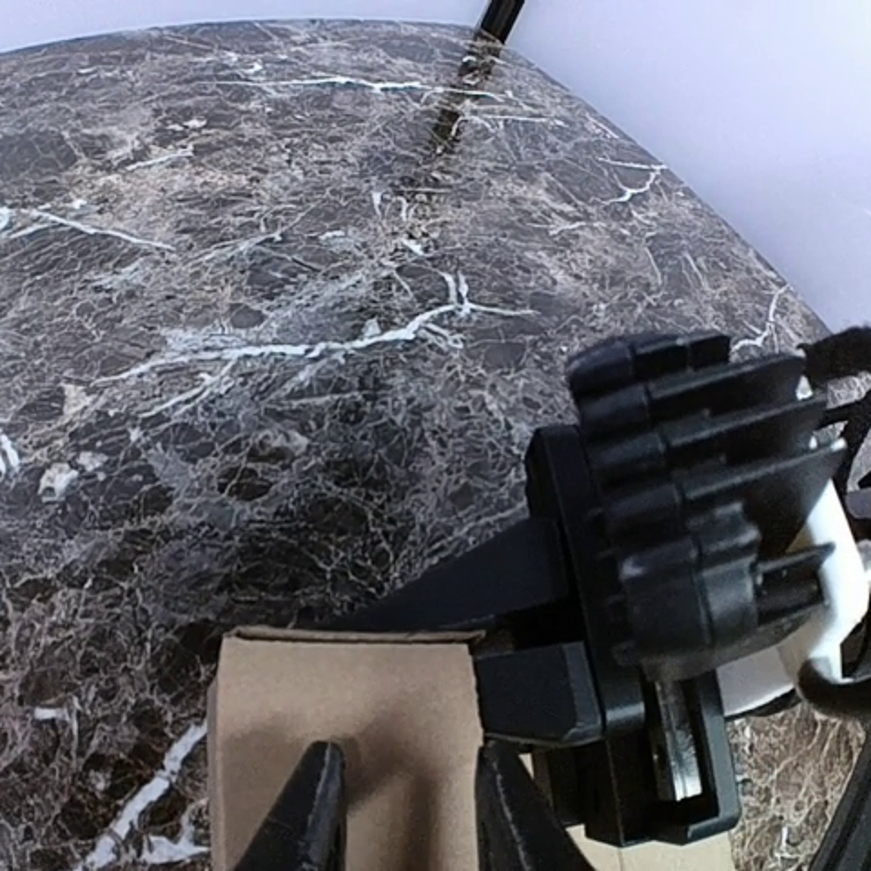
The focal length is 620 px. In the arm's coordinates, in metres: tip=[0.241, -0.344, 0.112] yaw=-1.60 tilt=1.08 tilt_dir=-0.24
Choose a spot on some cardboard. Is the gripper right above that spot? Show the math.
Cardboard: at (392, 697)
Where the gripper would land: (393, 774)
Gap right in the picture ≈ 0.000 m
Gap up in the picture ≈ 0.015 m
Picture right, in the arm's axes = (cos(yaw), sin(yaw)) = (cos(-1.60), sin(-1.60)) = (-0.029, -1.000)
Picture up, in the arm's axes = (-sin(yaw), cos(yaw)) = (1.000, -0.029)
Move = gap right × picture right + gap up × picture up = 0.000 × (-0.029, -1.000) + 0.015 × (1.000, -0.029) = (0.015, 0.000) m
New position = tip + move = (0.241, -0.344) + (0.015, 0.000) = (0.256, -0.344) m
Distance to move = √(0.015² + 0.000²) = 0.015 m
Lined up (within 0.02 m)? 0.015 < 0.02, so yes
